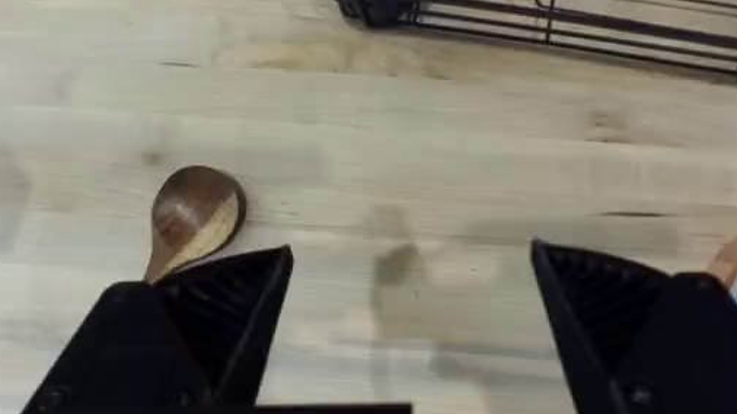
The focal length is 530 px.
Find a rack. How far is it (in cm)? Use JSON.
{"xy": [631, 18], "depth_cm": 44.9}
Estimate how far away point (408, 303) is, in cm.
43.4
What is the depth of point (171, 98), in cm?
45.9
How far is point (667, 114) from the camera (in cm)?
43.9
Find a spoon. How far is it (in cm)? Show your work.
Position in the image: (192, 220)
Opposite edges: (152, 221), (237, 230)
Apparent size = sqrt((237 - 152)^2 + (230 - 221)^2) = 85 px
True size ≈ 7.1 cm
Distance from the camera = focal length * true size / apparent size = 530 * 7.1 / 85 = 44.3 cm
